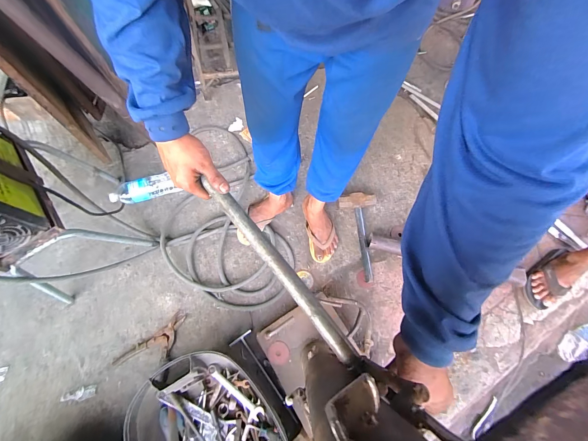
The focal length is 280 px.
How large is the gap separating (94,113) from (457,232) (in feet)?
4.023

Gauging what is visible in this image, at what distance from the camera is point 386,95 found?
508mm

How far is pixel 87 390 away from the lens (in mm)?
782

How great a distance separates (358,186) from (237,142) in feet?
1.651

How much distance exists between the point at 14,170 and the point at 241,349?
0.712 metres

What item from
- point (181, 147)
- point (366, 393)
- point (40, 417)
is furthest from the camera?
point (40, 417)

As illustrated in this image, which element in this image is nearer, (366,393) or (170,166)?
(366,393)

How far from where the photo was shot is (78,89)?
97.0cm

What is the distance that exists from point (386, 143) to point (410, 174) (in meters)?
0.161

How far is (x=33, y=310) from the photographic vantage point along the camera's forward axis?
86.9 centimetres

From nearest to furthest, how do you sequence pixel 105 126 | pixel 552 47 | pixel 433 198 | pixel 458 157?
pixel 552 47
pixel 458 157
pixel 433 198
pixel 105 126

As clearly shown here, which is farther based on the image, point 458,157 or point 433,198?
point 433,198

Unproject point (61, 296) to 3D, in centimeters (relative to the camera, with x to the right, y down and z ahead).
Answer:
(-68.3, 22.4, 83.3)

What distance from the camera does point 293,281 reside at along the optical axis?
1.299ft

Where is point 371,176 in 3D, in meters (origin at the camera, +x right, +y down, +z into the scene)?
(0.301, -0.171, 1.103)

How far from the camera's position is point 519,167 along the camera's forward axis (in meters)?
0.199

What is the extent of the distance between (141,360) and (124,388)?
2.98 inches

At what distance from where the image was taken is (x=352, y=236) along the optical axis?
3.327 feet

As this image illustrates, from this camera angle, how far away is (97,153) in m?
0.925

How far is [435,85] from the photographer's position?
1276 mm

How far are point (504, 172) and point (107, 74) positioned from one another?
39.45 inches

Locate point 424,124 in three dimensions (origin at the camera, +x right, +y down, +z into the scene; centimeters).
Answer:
(54.4, -40.3, 118.7)

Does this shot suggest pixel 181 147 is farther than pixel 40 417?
No
